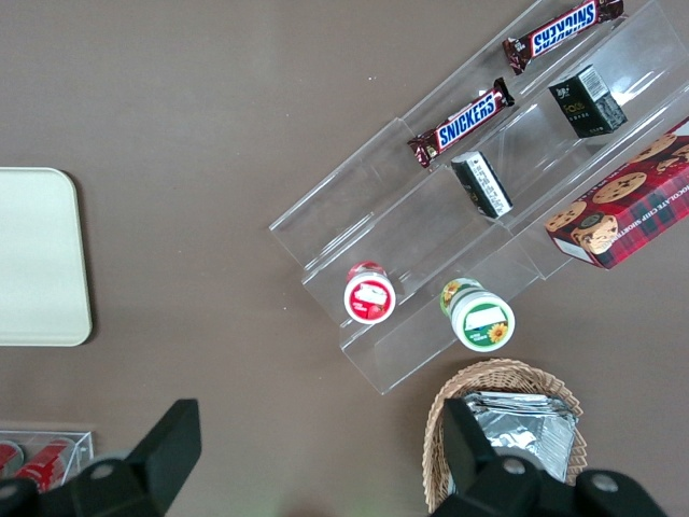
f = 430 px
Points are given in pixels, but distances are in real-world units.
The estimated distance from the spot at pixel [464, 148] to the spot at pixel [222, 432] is 54.2 cm.
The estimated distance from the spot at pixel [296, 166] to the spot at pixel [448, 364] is 36.7 cm.
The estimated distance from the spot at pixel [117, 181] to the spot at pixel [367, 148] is 34.1 cm.
